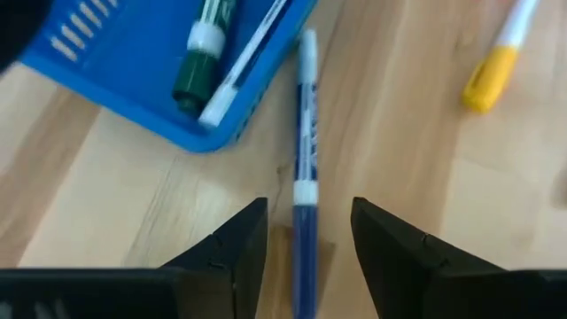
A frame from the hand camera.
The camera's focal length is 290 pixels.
### If a pointer moved straight across the picture from right to left, would it pass the yellow marker located at <492, 75> before the thin blue marker located at <305, 151>? Return JSON.
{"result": "yes"}

### Counting everything to the gripper's left as seen by the camera, is the yellow marker located at <492, 75> one of the things counted? Return JSON.
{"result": "no"}

